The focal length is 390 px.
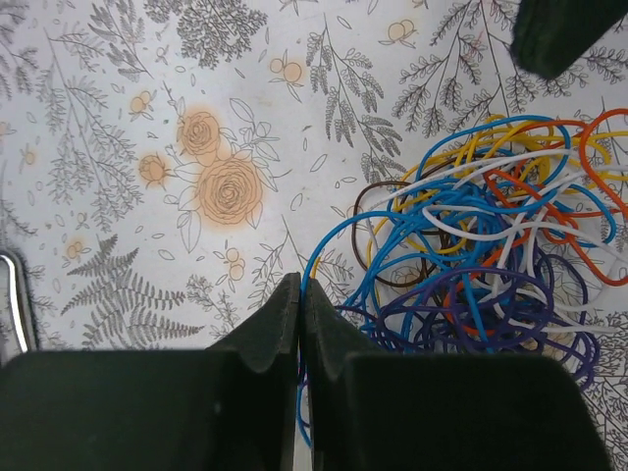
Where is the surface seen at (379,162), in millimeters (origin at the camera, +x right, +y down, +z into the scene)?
(39, -41, 204)

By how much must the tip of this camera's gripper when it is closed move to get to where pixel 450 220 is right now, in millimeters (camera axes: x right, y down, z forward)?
(62, -26, 11)

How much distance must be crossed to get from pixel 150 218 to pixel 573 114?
0.238 meters

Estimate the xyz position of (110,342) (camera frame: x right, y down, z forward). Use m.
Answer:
(-0.128, 0.068, 0.250)

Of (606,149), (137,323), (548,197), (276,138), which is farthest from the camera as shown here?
(137,323)

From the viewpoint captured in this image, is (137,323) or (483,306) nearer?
(483,306)

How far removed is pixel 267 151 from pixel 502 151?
123 millimetres

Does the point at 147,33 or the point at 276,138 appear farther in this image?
the point at 147,33

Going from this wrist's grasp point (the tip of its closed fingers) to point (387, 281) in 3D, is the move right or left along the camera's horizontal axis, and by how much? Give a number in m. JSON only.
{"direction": "right", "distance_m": 0.043}

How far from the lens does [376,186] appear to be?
0.204 meters

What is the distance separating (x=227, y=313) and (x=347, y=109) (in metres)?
0.135

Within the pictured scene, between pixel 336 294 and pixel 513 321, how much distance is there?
0.283 feet

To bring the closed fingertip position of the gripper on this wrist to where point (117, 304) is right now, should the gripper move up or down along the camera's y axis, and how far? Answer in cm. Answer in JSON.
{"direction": "down", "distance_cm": 2.5}

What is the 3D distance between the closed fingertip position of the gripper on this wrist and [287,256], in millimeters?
69

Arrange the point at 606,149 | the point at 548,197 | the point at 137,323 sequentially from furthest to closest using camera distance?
the point at 137,323 > the point at 606,149 > the point at 548,197

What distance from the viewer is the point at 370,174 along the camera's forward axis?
20.5 cm

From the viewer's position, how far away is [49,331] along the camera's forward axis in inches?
10.45

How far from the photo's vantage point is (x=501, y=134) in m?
0.184

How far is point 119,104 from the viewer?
252mm

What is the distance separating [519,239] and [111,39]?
0.274m

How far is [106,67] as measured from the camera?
25.6 centimetres

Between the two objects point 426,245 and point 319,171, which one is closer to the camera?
point 426,245

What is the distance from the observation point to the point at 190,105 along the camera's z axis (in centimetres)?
23.7

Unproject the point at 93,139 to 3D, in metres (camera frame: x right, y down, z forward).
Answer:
(-0.144, -0.067, 0.258)

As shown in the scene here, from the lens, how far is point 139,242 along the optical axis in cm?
24.5

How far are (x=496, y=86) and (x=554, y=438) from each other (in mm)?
198

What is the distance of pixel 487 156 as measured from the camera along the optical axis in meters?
0.174
